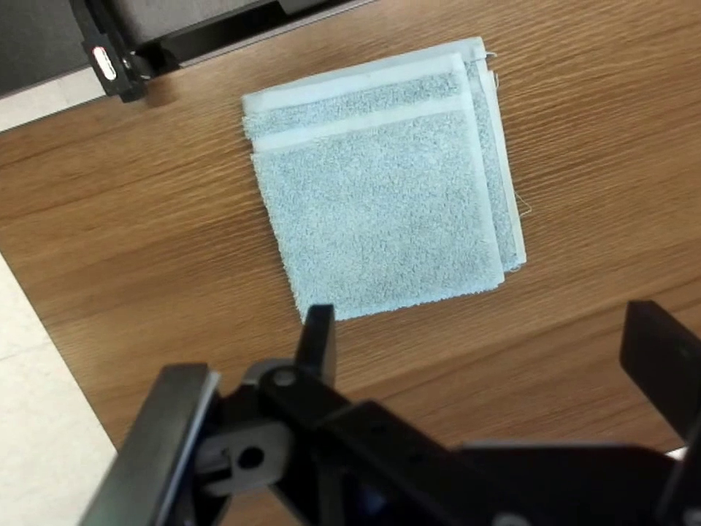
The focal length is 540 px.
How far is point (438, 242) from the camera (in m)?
0.382
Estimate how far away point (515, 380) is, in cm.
44.5
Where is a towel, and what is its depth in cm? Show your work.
Pixel: (378, 197)
Edges: (359, 65), (417, 304)
Apparent size = √((417 − 359)² + (304 − 65)²) = 246 px
Actual size ≈ 17.0 cm
Depth = focal length × actual size ÷ apparent size = 540 × 17.0 ÷ 246 = 37.3 cm
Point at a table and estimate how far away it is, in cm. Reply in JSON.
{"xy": [670, 190], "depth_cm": 40.7}
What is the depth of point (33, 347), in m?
0.414
